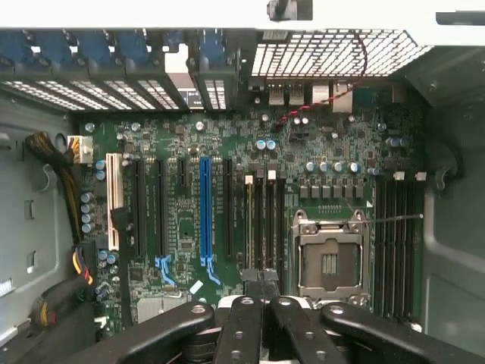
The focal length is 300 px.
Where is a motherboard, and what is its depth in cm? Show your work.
Position in the image: (224, 193)
Edges: (83, 225), (412, 195)
Span in the image = √((412 − 83)² + (225 − 195)²) = 330 px
Physical span ≈ 31.0 cm
Depth = focal length × physical span / span in the image = 300 × 31.0 / 330 = 28.2 cm
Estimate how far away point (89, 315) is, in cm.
25.1
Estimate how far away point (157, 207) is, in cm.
27.7
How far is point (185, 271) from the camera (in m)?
0.283
